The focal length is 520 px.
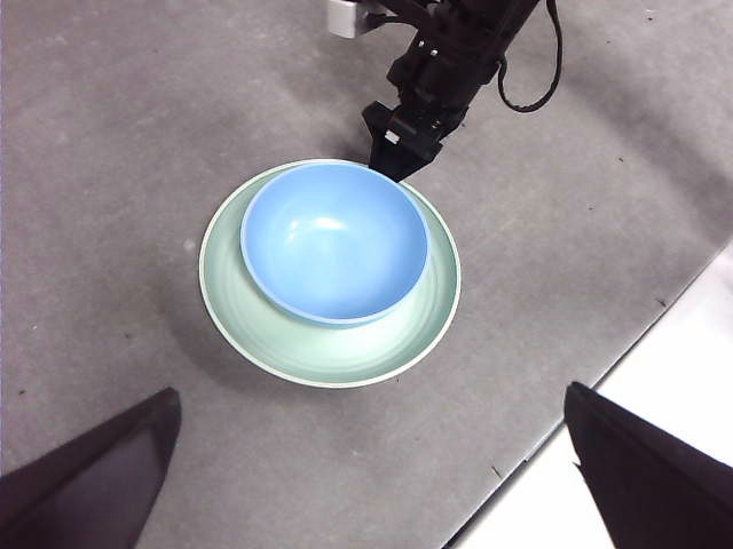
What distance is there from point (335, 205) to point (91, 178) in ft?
0.66

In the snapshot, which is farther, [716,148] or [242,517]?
[716,148]

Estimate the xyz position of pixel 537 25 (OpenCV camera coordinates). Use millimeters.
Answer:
(190, -293, 612)

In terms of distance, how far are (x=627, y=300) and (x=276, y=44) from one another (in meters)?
0.42

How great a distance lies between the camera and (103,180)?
0.43 meters

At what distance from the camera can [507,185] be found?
1.611 ft

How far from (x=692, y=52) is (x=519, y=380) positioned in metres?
0.50

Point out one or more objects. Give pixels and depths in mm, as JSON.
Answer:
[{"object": "bowl", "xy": [333, 240], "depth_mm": 428}, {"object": "plate", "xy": [345, 356], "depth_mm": 373}]

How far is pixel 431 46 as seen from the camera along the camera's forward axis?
1.194ft

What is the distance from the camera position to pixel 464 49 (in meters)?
0.35

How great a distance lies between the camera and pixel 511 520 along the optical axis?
0.35m

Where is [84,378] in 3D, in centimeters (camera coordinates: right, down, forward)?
(-19.9, 7.1, 35.8)

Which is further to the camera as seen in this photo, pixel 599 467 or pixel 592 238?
pixel 592 238

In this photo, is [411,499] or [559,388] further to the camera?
[559,388]

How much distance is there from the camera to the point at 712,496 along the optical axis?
75 millimetres

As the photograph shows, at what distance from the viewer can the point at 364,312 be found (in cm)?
39.0

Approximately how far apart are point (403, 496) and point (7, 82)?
48.9 cm

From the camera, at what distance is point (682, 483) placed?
0.08 metres
